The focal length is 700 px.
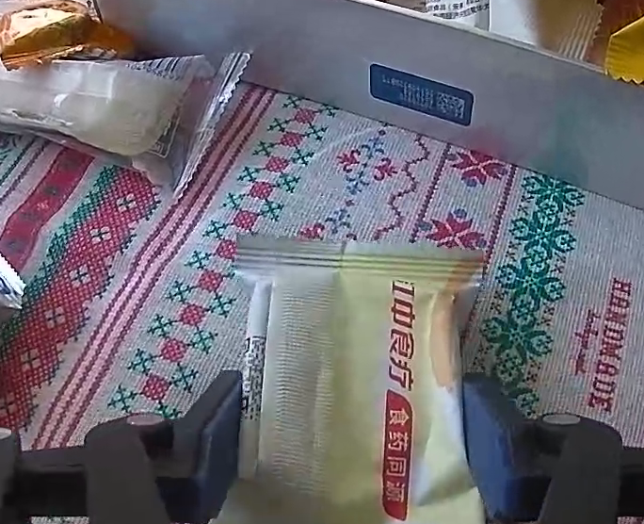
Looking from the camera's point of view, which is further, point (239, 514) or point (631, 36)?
point (631, 36)

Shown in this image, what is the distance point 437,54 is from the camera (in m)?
0.18

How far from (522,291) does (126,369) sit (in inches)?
4.19

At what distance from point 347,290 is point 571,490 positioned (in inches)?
3.18

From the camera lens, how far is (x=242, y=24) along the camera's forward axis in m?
0.21

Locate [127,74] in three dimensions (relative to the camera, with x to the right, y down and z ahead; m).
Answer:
(-0.062, -0.058, 0.210)

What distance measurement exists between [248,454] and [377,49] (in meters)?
0.12

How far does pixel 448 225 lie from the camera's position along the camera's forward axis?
19.6cm

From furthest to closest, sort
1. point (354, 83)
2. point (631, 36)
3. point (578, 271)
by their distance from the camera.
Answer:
point (354, 83), point (578, 271), point (631, 36)

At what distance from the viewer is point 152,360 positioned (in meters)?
0.18

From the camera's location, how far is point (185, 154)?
0.21m

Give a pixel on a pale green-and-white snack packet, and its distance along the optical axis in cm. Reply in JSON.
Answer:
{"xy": [358, 390], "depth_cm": 13.9}

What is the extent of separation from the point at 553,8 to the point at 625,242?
73mm

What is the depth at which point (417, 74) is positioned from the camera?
0.19m

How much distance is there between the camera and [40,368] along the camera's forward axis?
0.593 ft

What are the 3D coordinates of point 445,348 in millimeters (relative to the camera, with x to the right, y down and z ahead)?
(25, 18, 143)

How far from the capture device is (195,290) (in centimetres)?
18.8

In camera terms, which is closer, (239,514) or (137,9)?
(239,514)
